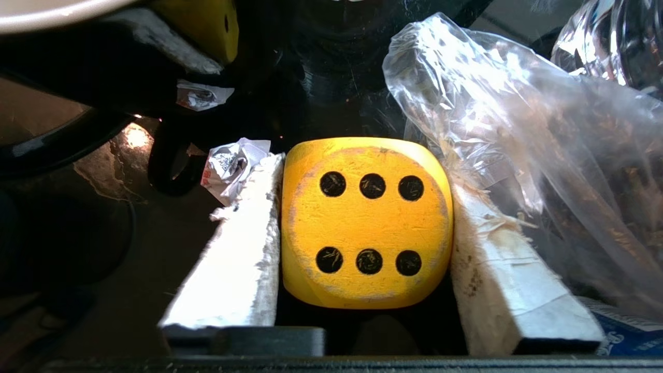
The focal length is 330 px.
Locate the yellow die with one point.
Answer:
(366,222)

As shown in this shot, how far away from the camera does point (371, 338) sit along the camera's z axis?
0.483 ft

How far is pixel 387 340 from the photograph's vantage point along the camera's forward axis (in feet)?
0.469

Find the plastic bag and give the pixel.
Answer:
[544,155]
